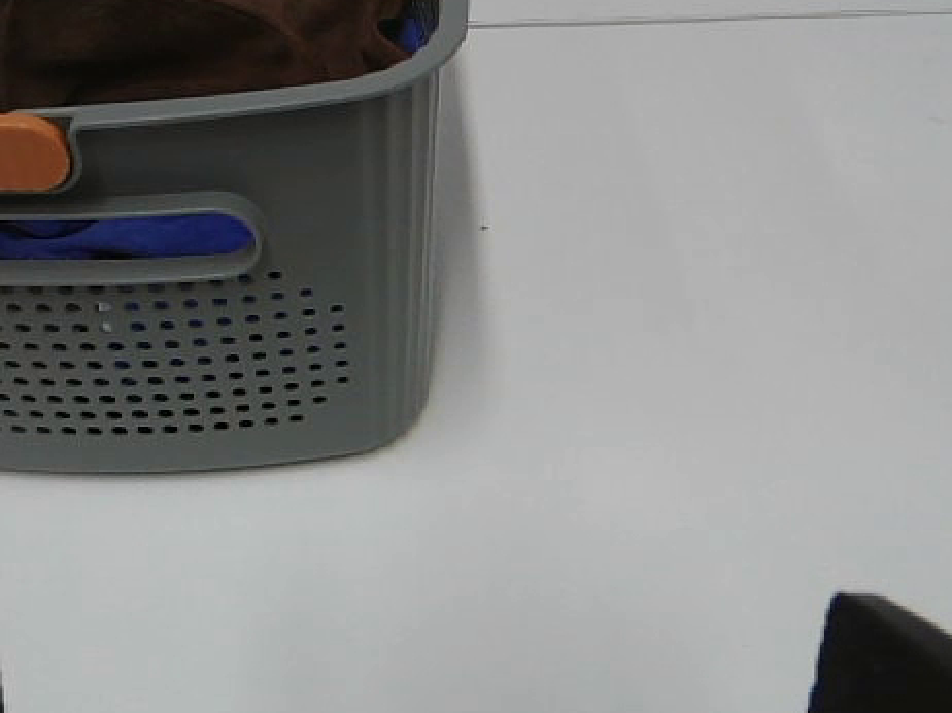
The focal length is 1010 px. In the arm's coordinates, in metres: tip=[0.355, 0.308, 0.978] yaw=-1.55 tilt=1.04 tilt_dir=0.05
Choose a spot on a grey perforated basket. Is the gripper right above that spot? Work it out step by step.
Grey perforated basket: pixel (143, 343)
Spot straight below the gripper: below the picture
Error right in the picture ≈ -0.102 m
Error up in the picture ≈ 0.205 m
Picture right, in the arm's axes = (cos(yaw), sin(yaw)) = (cos(-1.55), sin(-1.55)) = (0.021, -1.000)
Picture up, in the arm's axes = (-sin(yaw), cos(yaw)) = (1.000, 0.021)
Move = error right · picture right + error up · picture up = -0.102 · (0.021, -1.000) + 0.205 · (1.000, 0.021) = (0.203, 0.106) m
Target = tip + move = (0.355, 0.308) + (0.203, 0.106) = (0.558, 0.414) m
Distance to move = √(0.203² + 0.106²) = 0.229 m
Lined up (within 0.02 m)? 0.229 ≥ 0.02, so no
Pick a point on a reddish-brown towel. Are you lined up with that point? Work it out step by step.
Reddish-brown towel: pixel (143, 17)
Spot straight below the gripper: below the picture
Error right in the picture ≈ -0.119 m
Error up in the picture ≈ 0.367 m
Picture right, in the arm's axes = (cos(yaw), sin(yaw)) = (cos(-1.55), sin(-1.55)) = (0.021, -1.000)
Picture up, in the arm's axes = (-sin(yaw), cos(yaw)) = (1.000, 0.021)
Move = error right · picture right + error up · picture up = -0.119 · (0.021, -1.000) + 0.367 · (1.000, 0.021) = (0.365, 0.127) m
Target = tip + move = (0.355, 0.308) + (0.365, 0.127) = (0.720, 0.435) m
Distance to move = √(0.365² + 0.127²) = 0.386 m
Lined up (within 0.02 m)? 0.386 ≥ 0.02, so no
